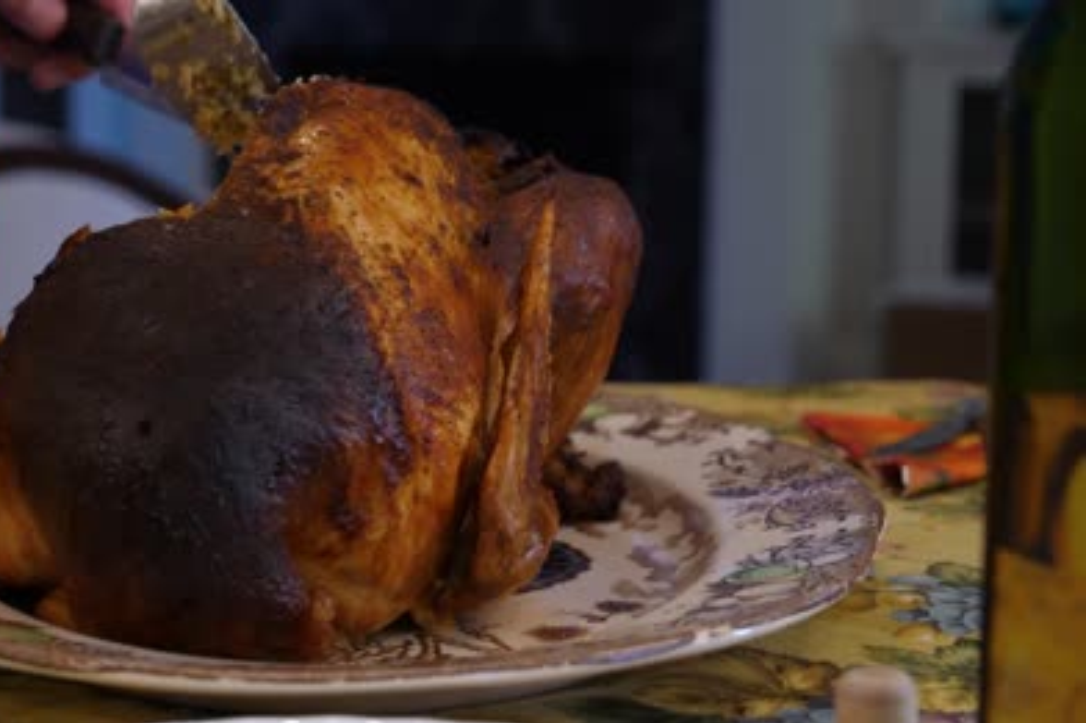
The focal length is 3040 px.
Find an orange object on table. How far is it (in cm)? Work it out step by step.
Position in the image: (901, 466)
Edges: (804, 422), (984, 475)
Size in pixels = √((984 - 804)² + (475 - 422)²) = 188 px
Real size ≈ 10.0 cm
Depth = focal length × real size / size in pixels = 3040 × 10.0 / 188 = 161.7 cm
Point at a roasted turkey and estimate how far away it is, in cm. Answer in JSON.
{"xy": [264, 389], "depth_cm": 124.1}
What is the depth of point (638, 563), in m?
1.439
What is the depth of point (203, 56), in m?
1.485
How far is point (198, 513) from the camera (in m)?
1.222
